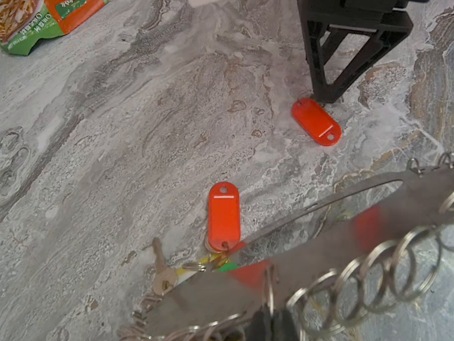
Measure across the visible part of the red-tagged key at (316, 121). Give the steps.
Actual size ≈ 4.7 cm
Edge pixels: (296, 101), (336, 142)
Size in pixels = sqrt((336 - 296)^2 + (142 - 101)^2) = 57 px
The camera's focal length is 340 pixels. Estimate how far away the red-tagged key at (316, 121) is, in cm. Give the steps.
Depth = focal length * actual size / size in pixels = 340 * 4.7 / 57 = 28.0 cm
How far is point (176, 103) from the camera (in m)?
0.309
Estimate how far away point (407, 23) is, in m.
0.199
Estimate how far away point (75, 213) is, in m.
0.263
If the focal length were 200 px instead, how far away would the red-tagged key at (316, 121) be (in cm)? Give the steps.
Depth = focal length * actual size / size in pixels = 200 * 4.7 / 57 = 16.5 cm
